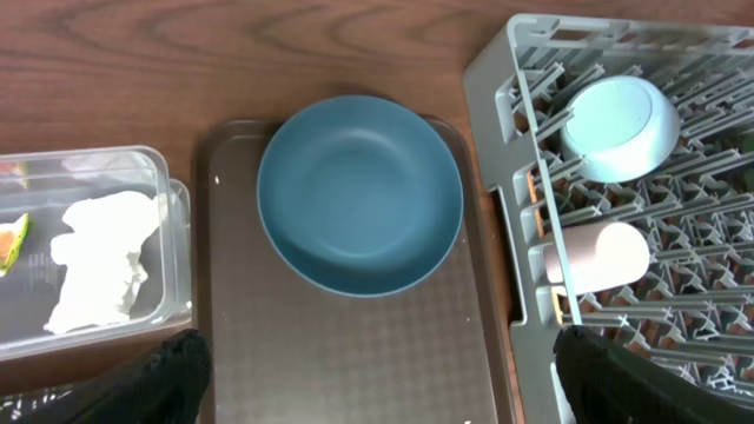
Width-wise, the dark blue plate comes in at 20.1 centimetres.
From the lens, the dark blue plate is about 41.6 centimetres away.
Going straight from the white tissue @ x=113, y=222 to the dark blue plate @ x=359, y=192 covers 22.8 centimetres.
